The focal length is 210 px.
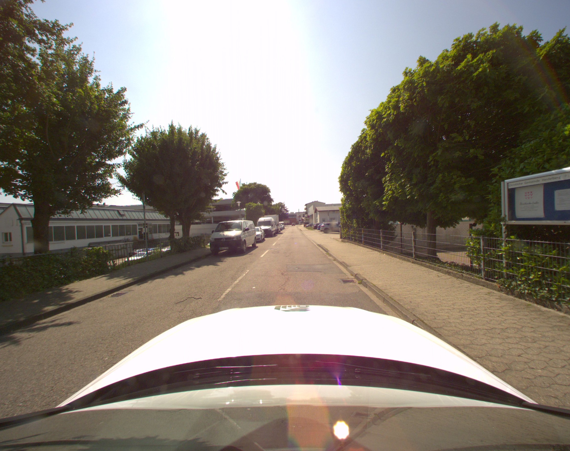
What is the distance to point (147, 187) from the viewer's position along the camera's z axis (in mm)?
11971

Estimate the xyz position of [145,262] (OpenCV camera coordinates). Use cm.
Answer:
(-638, 169, 951)

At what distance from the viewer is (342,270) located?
701 centimetres

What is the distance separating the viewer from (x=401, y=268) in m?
6.26

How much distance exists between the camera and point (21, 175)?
7357 mm

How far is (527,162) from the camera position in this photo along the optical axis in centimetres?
364

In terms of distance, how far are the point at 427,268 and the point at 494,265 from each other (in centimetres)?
187

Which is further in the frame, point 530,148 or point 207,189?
point 207,189

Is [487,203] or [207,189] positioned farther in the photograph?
[207,189]

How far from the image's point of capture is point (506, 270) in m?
3.92

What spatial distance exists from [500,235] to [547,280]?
99 cm

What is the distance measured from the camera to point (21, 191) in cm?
735

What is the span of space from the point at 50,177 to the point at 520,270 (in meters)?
11.3

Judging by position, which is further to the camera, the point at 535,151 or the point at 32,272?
the point at 32,272

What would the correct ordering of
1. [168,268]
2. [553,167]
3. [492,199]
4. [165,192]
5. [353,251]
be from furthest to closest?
[165,192] > [353,251] > [168,268] > [492,199] > [553,167]

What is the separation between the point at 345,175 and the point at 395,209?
523 cm

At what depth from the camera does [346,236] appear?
15.8m

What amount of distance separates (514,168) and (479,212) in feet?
5.98

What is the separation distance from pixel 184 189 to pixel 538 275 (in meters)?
13.7

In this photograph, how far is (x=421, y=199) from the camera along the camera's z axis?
22.1ft

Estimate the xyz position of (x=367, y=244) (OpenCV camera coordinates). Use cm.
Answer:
(466, 121, 1272)

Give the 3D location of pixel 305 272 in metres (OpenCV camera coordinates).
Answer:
(0.51, 1.50, 6.71)

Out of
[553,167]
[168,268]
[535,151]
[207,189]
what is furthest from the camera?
[207,189]
